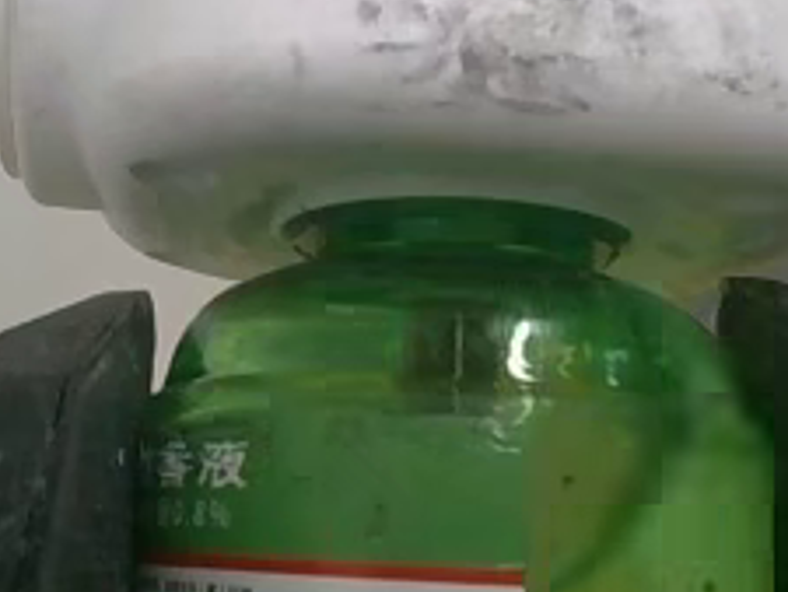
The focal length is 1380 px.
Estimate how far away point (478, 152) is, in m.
0.073
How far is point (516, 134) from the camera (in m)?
0.072
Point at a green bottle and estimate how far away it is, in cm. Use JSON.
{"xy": [453, 495], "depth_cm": 7.5}
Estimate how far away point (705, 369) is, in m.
0.081
